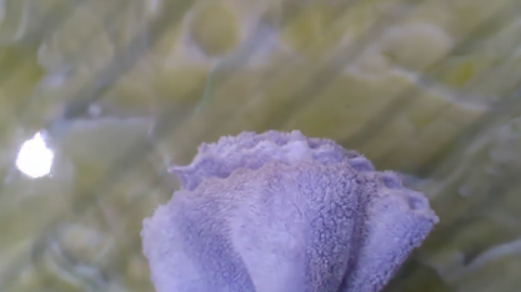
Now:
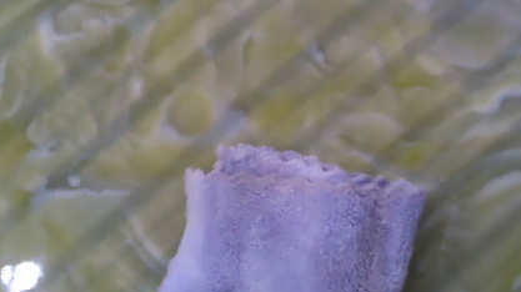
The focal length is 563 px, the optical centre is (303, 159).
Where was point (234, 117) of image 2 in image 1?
[264, 33]
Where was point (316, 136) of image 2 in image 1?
[356, 53]
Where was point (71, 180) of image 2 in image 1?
[91, 108]
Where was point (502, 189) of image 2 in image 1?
out of view
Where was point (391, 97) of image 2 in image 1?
[441, 6]
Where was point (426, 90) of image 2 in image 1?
out of view
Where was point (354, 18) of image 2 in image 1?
out of view
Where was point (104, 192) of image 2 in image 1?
[128, 120]
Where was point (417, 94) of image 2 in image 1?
[471, 1]
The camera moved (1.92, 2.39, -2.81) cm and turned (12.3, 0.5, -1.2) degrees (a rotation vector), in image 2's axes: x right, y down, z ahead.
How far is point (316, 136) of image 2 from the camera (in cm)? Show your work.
Same point in image 1: (356, 53)
Lens distortion: small
With the camera's turn undone = (356, 53) rotated by (-12.3, -0.5, 1.2) degrees = (351, 176)
Shift in y = 176 − 136 = 40 px
Pixels from centre = 176 − 159 = 17 px
Depth = (focal length × move down − pixels from centre × move ahead) / shift = (563 × 2.39 − 17 × (-2.81)) / 40 = (1345.57 − (-47.77)) / 40 = 1393.34 / 40 = 34.8 cm
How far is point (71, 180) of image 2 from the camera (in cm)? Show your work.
Same point in image 1: (91, 108)
Lens distortion: small
With the camera's turn undone = (91, 108) rotated by (-12.3, -0.5, 1.2) degrees = (85, 225)
Shift in y = 225 − 180 = 45 px
Pixels from centre = 225 − 159 = 66 px
Depth = (focal length × move down − pixels from centre × move ahead) / shift = (563 × 2.39 − 66 × (-2.81)) / 45 = (1345.57 − (-185.46)) / 45 = 1531.03 / 45 = 34.0 cm
